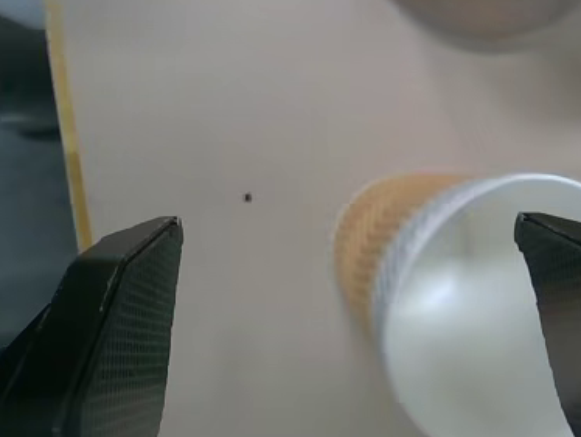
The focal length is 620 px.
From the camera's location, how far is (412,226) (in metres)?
0.166

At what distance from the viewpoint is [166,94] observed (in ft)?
0.699

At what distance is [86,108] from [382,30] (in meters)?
0.111

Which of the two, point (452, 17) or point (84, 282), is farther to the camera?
point (452, 17)

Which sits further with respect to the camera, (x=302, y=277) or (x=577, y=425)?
(x=302, y=277)

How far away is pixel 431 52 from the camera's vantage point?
230mm

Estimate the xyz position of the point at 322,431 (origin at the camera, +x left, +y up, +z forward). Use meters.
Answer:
(-0.013, -0.084, 0.248)

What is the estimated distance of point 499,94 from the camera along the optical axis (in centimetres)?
23.9

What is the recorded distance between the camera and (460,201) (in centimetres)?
15.6

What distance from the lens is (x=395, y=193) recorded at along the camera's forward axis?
0.206 metres

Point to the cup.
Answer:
(488, 318)

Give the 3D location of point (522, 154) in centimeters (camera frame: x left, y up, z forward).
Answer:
(-9.4, 2.6, 24.6)

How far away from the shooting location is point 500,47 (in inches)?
9.24

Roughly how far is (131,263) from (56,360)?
1.7cm

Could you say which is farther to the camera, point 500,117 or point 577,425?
point 500,117

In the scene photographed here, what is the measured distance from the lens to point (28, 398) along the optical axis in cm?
6.1

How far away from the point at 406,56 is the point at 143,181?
10.7cm

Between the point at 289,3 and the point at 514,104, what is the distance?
0.098 m
